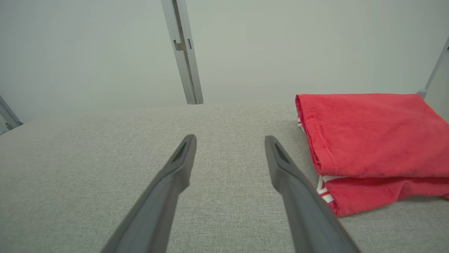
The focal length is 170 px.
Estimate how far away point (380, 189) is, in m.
0.18
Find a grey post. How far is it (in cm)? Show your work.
Position in the image: (182, 52)
Edge pixels: (174, 53), (195, 49)
Size in pixels = √((195 - 174)² + (53 - 49)²) = 21 px
Actual size ≈ 8.3 cm
Distance from the camera = focal length · actual size / size in pixels = 170 · 8.3 / 21 = 67.2 cm
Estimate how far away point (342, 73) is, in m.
0.67
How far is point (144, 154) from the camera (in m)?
0.29
